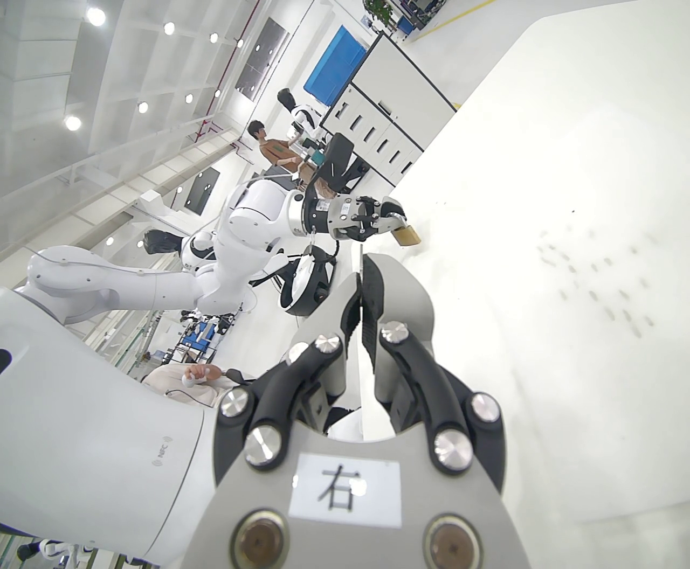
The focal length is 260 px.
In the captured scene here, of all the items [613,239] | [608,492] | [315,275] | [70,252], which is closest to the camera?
[608,492]

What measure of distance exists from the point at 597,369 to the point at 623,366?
16 mm

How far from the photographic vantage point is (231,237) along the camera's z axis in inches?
19.85

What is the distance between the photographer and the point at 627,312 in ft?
0.546

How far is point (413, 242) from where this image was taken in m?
0.449

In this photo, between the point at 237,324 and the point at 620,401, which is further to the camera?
the point at 237,324

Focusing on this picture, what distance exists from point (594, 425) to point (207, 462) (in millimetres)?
507

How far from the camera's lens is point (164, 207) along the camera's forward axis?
6.556 meters

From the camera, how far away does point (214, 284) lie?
1.943 ft

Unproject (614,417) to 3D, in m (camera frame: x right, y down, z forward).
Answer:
(0.165, 0.092, 0.147)

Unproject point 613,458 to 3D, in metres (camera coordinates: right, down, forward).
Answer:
(0.157, 0.112, 0.137)

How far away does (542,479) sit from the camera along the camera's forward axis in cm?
16.5

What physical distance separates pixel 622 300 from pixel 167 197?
8550 millimetres

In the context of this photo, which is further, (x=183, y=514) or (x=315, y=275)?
(x=315, y=275)

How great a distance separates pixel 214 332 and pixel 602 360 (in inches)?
263.11

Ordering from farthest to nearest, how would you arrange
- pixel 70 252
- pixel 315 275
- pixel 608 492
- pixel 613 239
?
1. pixel 315 275
2. pixel 70 252
3. pixel 613 239
4. pixel 608 492

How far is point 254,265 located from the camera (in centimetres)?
56.0

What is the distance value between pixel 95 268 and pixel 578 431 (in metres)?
0.774

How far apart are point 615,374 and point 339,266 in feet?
8.306

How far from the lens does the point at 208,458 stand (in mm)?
404

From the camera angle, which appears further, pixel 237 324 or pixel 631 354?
pixel 237 324

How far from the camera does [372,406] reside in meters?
0.355

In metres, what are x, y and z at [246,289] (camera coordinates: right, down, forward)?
(-0.258, 0.048, 0.657)
